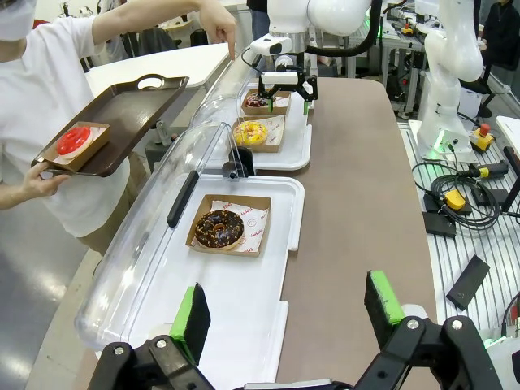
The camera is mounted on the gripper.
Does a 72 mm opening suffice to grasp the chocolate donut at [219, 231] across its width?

no

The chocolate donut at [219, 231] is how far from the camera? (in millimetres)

545

